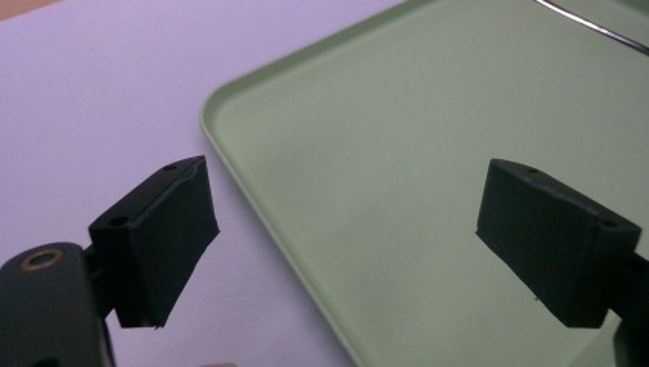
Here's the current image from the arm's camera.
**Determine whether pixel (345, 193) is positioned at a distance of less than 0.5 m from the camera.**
Yes.

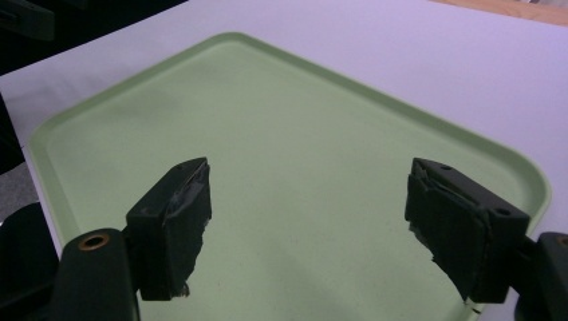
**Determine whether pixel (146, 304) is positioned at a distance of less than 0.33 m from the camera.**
Yes.

